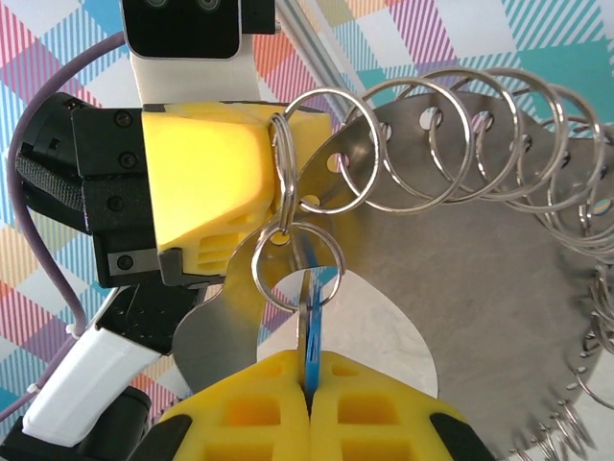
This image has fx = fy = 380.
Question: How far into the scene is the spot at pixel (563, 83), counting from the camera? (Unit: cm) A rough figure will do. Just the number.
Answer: 38

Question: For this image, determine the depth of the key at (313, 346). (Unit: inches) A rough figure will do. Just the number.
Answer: 3

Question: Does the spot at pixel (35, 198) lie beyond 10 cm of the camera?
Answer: Yep

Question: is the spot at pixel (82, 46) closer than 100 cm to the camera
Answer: Yep

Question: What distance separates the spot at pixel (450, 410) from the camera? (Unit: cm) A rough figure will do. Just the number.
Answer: 6

